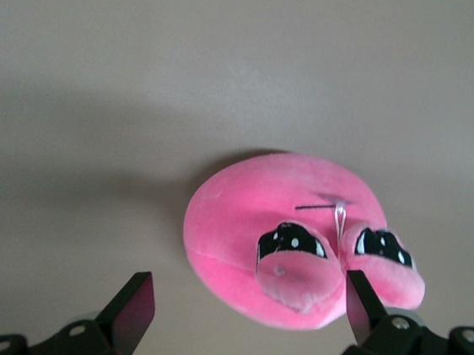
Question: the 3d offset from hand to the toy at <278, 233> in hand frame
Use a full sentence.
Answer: The hand-frame displacement from the fingertips to the toy at <278, 233> is 0.02 metres to the right, 0.01 metres up and 0.04 metres forward.

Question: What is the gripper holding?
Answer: Nothing

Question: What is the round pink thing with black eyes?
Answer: It is a plush toy.

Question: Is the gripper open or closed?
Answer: The gripper is open.

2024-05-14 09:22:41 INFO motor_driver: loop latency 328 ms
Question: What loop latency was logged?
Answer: The logged loop latency was 328 ms.

